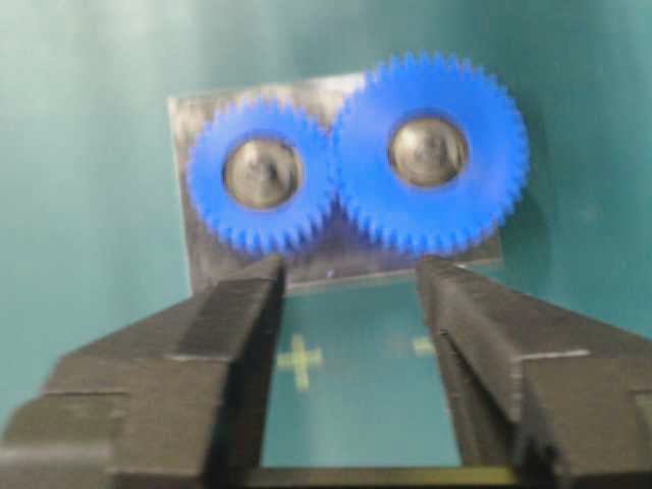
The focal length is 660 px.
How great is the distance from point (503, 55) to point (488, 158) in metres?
0.092

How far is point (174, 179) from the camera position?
1.112ft

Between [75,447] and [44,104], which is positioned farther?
[44,104]

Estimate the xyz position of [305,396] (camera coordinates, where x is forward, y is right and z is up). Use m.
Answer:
(0.332, -0.008, -0.072)

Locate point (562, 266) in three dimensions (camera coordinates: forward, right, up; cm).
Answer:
(33.6, 12.2, -0.6)

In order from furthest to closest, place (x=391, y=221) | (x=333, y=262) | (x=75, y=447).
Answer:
1. (x=333, y=262)
2. (x=391, y=221)
3. (x=75, y=447)

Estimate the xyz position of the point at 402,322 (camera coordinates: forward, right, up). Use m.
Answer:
(0.334, 0.041, -0.034)

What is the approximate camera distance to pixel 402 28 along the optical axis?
0.343m

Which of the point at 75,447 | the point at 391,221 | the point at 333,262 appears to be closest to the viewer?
the point at 75,447

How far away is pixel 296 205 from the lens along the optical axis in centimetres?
28.1

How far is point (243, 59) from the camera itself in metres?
0.343

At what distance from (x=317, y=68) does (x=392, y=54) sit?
40 mm

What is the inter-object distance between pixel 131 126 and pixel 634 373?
30.2 cm

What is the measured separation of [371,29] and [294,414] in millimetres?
201

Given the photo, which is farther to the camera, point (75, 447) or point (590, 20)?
point (590, 20)

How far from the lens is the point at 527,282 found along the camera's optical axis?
1.101ft

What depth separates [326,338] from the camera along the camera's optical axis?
0.334 m

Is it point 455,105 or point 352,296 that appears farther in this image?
point 352,296

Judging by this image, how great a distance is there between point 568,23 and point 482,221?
13.9 centimetres

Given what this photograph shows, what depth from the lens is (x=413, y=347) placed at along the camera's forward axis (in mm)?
333

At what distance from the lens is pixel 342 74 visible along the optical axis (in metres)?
0.341

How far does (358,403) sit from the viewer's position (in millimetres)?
332
